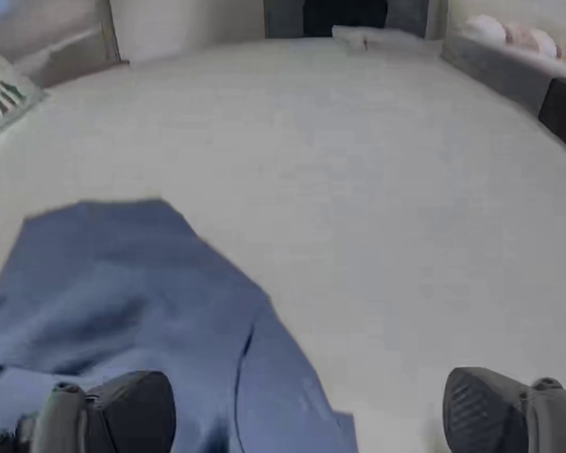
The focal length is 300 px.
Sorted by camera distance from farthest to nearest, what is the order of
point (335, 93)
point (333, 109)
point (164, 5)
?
point (164, 5), point (335, 93), point (333, 109)

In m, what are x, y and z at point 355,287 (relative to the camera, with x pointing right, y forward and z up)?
(0.049, 0.200, -0.042)

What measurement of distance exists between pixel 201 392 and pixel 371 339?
0.104 metres

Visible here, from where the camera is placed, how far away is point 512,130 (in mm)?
389

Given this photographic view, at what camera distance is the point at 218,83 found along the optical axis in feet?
1.948

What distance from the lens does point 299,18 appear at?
2210 mm

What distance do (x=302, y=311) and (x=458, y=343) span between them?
0.104 meters

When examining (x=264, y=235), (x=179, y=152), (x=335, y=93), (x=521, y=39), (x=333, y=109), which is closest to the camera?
(x=264, y=235)

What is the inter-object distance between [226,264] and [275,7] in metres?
2.682

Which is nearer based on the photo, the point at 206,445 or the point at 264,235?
the point at 206,445

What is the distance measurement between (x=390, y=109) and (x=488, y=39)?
7.345 feet

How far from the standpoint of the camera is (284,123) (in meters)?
0.405

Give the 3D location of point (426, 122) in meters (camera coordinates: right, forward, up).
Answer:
(0.210, 0.398, 0.157)

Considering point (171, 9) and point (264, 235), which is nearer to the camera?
point (264, 235)

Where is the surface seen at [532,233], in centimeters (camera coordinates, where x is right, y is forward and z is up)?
(23.5, 22.0, -0.5)

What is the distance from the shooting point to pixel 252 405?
14.0cm

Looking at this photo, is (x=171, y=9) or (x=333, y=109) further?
(x=171, y=9)

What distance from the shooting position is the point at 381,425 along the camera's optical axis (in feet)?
0.431

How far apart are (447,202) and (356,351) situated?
0.177 metres

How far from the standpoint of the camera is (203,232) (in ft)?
0.829

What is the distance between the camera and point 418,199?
10.45 inches

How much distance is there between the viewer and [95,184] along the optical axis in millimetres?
333

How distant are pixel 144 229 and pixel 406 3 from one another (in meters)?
2.948
